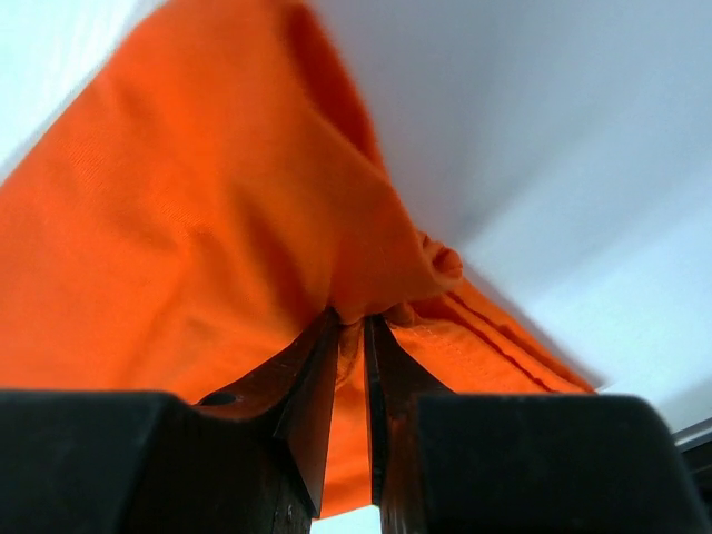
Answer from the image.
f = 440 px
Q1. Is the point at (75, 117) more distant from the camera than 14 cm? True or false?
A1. False

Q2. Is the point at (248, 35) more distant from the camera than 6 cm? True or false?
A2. True

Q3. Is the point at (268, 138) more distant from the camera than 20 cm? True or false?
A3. False

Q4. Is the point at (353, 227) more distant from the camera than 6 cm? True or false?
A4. True

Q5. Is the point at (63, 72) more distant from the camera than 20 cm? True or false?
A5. False

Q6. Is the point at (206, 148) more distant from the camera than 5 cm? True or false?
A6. True

